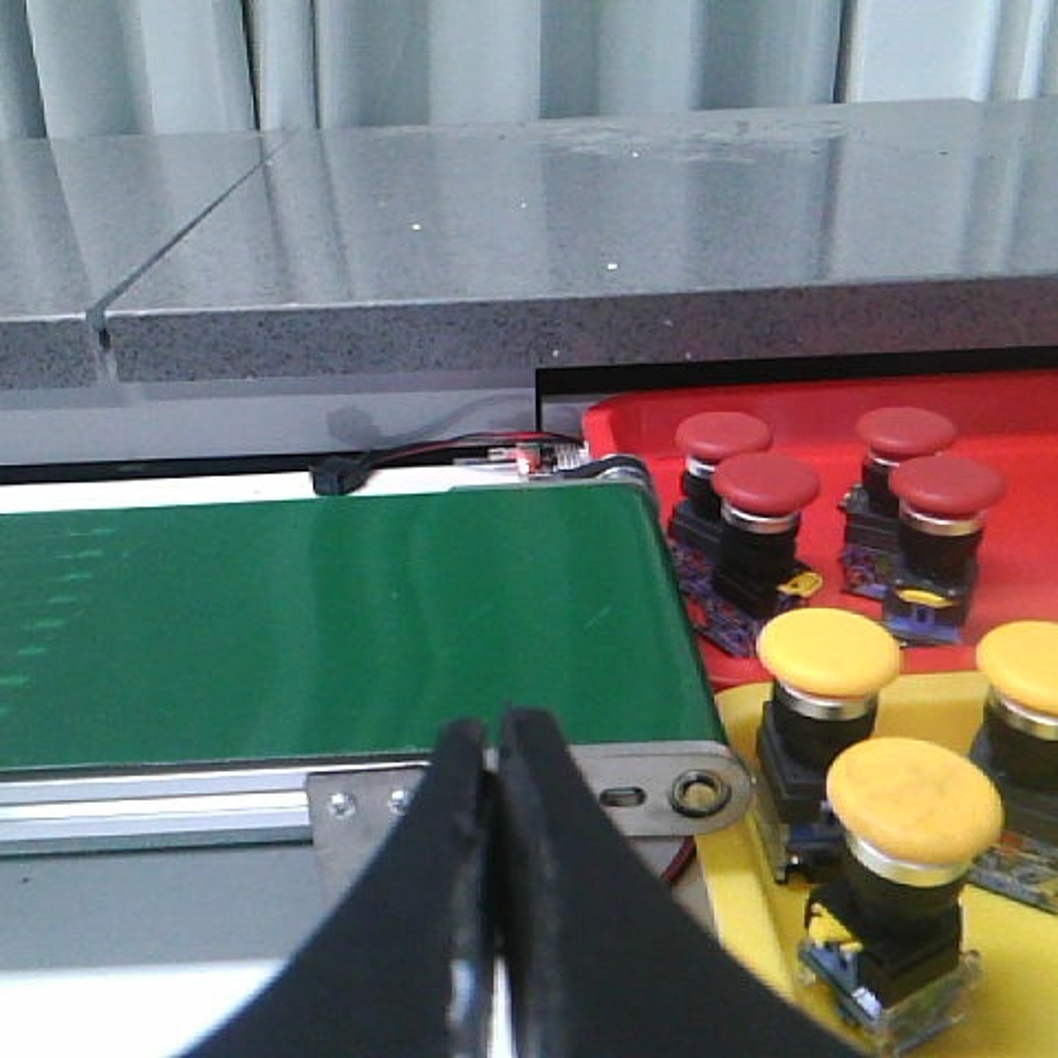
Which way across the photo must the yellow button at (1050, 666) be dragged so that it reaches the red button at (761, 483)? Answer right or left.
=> Left
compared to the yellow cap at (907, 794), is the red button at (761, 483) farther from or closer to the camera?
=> Farther
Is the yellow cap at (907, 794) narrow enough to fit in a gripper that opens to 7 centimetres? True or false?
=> True
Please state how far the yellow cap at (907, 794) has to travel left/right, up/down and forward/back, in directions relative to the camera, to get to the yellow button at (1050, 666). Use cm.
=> Right 5.1 centimetres / up 2.4 centimetres / forward 3.6 centimetres
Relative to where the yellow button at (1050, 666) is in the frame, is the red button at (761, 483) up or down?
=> Up
